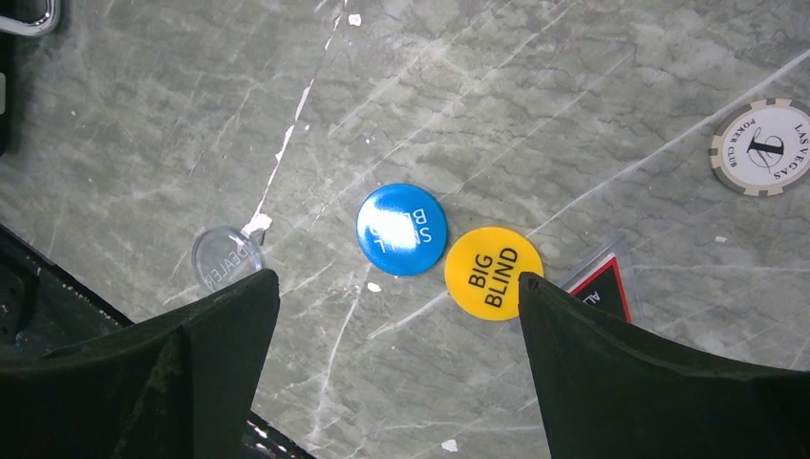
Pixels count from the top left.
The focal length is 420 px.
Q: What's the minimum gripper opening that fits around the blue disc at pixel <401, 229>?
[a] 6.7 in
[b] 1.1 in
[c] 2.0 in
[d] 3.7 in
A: c
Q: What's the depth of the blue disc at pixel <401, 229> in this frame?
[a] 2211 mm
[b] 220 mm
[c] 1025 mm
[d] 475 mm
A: b
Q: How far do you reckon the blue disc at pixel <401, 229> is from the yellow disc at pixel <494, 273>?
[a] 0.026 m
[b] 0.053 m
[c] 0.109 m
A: b
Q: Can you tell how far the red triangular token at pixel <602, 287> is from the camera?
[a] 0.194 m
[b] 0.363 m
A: a
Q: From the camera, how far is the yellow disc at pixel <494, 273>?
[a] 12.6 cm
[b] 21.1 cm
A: b
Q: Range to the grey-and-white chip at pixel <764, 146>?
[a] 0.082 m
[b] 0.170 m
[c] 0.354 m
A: b
